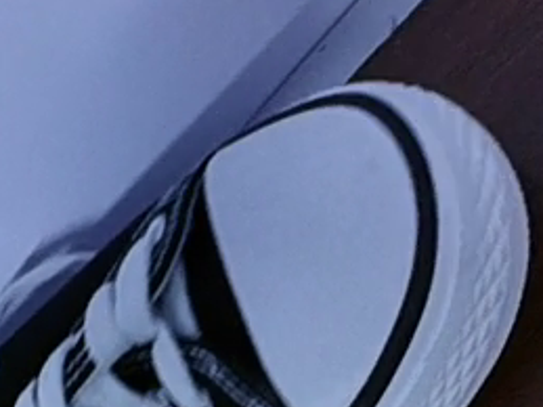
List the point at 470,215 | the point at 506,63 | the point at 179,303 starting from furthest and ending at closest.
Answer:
the point at 506,63
the point at 179,303
the point at 470,215

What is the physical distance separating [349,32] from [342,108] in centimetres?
7.1

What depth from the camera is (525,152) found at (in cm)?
16.2

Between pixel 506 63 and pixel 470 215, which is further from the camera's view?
pixel 506 63

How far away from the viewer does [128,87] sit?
18.7 centimetres

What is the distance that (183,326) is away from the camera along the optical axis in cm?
14.8

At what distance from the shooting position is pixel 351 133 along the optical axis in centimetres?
13.7

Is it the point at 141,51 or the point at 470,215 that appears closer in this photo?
the point at 470,215

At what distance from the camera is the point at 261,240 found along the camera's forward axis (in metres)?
0.14

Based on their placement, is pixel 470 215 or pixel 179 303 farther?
pixel 179 303

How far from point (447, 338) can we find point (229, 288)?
0.150ft

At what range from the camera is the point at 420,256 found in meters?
0.12

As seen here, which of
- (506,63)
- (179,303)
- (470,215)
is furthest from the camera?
(506,63)

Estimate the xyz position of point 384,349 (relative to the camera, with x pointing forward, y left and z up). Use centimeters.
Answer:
(12.3, -2.0, -2.6)

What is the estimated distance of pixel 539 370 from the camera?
145mm

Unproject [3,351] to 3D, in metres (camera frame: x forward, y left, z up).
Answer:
(0.190, 0.077, -0.041)

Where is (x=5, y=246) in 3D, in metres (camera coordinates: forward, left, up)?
(0.201, 0.079, -0.012)

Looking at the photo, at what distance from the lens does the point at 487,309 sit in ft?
0.40

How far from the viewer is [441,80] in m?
0.18

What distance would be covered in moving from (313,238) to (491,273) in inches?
1.35

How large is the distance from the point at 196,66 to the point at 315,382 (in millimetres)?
101

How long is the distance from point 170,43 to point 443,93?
2.85 inches

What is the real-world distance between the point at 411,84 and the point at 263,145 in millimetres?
59
